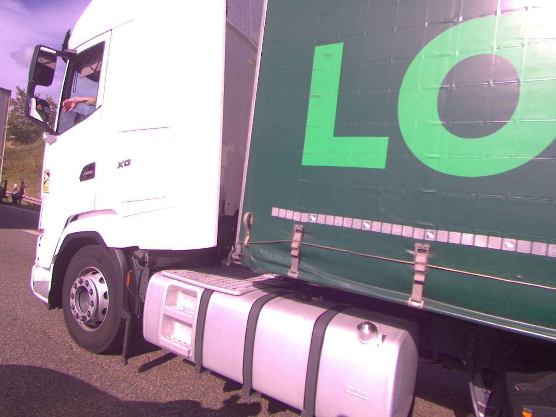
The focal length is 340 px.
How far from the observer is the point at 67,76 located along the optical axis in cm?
385

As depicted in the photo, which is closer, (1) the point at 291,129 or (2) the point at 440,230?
(2) the point at 440,230

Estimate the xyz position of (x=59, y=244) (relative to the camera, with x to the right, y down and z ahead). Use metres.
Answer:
(-2.24, 0.36, 3.57)

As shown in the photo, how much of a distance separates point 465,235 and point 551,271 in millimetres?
344

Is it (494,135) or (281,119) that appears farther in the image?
(281,119)

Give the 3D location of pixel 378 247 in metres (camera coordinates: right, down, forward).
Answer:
(0.53, 0.20, 1.80)

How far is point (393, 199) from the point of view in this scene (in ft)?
5.97

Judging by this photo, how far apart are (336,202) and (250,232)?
59 centimetres

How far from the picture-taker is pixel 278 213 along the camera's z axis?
6.97ft

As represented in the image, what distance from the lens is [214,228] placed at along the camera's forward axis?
2.43 metres

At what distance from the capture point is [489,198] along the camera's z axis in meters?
1.46

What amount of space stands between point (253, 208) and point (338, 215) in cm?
59

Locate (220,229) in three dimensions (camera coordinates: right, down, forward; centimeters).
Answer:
(-40, 14, 239)

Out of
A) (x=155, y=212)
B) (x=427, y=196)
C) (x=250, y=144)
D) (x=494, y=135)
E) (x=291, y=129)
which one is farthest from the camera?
(x=250, y=144)

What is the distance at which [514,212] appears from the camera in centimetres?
150

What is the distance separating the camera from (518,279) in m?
1.44

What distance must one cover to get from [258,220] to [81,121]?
8.54ft

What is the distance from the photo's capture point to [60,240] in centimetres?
356

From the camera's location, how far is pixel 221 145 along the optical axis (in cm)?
243

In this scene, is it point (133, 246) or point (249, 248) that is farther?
point (133, 246)

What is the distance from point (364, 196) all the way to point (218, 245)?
106cm

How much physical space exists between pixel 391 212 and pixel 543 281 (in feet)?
2.29

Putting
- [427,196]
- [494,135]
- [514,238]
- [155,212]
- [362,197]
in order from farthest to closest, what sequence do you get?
[155,212]
[362,197]
[427,196]
[494,135]
[514,238]
